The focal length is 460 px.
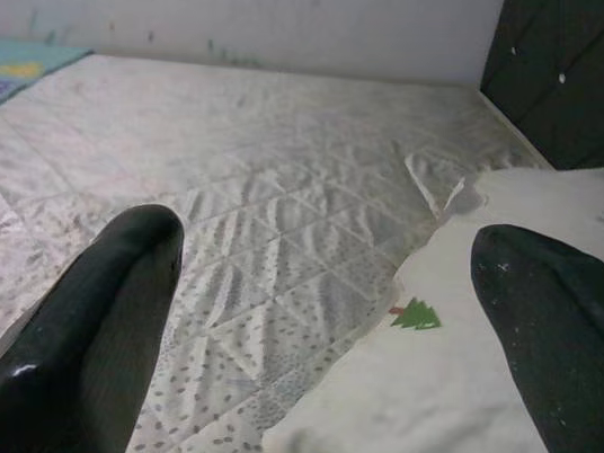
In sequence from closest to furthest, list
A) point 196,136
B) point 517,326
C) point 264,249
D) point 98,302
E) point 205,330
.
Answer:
point 98,302 → point 517,326 → point 205,330 → point 264,249 → point 196,136

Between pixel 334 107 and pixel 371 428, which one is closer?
pixel 371 428

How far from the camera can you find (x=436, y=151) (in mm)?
1025

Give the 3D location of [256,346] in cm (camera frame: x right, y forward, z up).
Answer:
(-5.2, 53.1, -13.8)

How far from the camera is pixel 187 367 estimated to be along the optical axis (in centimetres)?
49.9

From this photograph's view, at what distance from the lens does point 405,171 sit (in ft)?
3.070

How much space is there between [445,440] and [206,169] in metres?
0.652

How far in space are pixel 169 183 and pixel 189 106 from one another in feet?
1.236

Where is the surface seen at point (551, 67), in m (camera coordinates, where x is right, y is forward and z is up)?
(0.564, 1.025, 0.360)

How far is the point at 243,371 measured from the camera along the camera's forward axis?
50.2 centimetres

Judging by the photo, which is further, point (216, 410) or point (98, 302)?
point (216, 410)

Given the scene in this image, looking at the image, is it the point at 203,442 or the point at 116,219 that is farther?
the point at 203,442

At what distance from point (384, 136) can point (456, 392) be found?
31.32 inches

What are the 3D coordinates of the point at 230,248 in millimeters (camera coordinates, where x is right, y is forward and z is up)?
(-105, 673, -32)

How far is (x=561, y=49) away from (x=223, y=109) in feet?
2.545

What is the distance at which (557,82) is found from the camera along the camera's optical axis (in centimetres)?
100.2

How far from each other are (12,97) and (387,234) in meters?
0.937

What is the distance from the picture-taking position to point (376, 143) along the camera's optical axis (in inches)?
40.57

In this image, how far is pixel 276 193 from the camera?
0.814 m

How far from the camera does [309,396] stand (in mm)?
427

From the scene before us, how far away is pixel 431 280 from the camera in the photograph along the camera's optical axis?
1.487 ft

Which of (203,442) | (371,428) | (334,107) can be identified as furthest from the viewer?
(334,107)

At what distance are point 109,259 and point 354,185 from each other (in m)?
0.807
